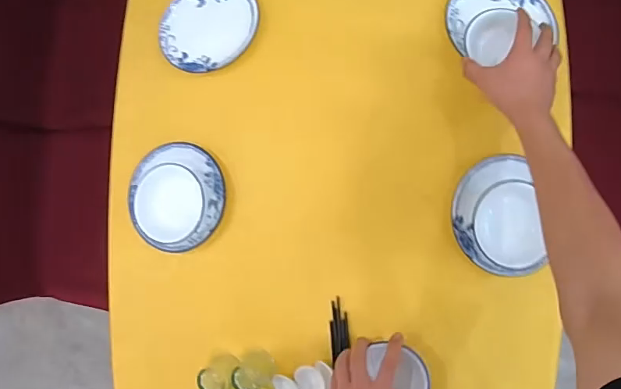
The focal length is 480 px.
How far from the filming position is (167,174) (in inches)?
25.81

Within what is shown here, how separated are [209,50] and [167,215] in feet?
0.85

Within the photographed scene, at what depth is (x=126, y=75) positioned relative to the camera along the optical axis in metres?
0.74

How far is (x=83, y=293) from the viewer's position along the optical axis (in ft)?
3.37

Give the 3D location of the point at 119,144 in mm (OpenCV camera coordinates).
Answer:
(-301, -87, 725)

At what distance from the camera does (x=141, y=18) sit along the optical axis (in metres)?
0.73

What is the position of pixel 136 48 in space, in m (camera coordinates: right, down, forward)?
(-0.279, -0.246, 0.729)

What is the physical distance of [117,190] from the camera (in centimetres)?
72.8

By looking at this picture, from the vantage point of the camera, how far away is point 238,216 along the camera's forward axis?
68.5 cm

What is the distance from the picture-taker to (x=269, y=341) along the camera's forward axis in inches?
26.04

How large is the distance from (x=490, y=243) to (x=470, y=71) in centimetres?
21.9

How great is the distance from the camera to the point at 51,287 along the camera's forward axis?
1029 millimetres

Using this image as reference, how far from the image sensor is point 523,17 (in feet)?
1.75

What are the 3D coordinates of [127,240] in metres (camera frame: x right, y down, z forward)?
(-0.289, 0.066, 0.720)
